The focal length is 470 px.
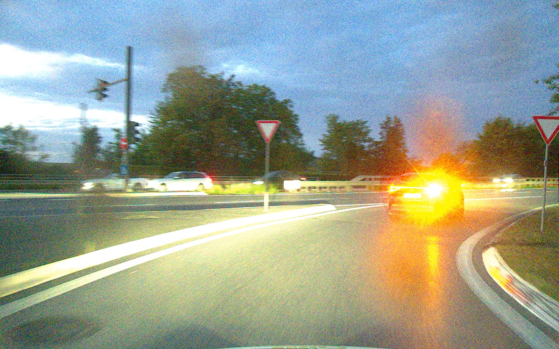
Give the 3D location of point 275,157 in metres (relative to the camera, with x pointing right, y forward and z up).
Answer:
(-1.10, 57.58, 1.65)

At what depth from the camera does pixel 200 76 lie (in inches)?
2044

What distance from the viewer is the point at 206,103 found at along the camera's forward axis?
165 ft

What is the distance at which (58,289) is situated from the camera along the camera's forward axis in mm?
6050

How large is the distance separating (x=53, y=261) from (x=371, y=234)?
7746mm

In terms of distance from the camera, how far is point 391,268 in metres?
7.94

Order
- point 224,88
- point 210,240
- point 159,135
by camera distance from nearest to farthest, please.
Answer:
1. point 210,240
2. point 159,135
3. point 224,88

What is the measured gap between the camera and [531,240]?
1083 cm

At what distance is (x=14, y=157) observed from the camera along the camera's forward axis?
45205 mm

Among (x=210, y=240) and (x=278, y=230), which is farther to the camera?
(x=278, y=230)

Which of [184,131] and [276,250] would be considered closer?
[276,250]

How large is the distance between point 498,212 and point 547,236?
9042 millimetres

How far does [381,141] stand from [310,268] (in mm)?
70471

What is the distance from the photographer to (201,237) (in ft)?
35.4

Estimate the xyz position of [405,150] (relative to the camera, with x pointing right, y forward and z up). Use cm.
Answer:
(1953, 7582, 326)

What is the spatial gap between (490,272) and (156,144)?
44264 mm

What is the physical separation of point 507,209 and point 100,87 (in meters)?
23.0

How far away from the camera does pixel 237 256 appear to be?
28.1ft

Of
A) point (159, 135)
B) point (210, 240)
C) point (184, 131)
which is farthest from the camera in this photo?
point (184, 131)

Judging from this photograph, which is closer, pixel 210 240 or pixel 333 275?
pixel 333 275

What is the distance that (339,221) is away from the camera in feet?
50.0

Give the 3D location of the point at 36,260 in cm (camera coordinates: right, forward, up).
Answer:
(-362, 688, -123)

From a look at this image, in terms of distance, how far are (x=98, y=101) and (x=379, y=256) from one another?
76.3 ft
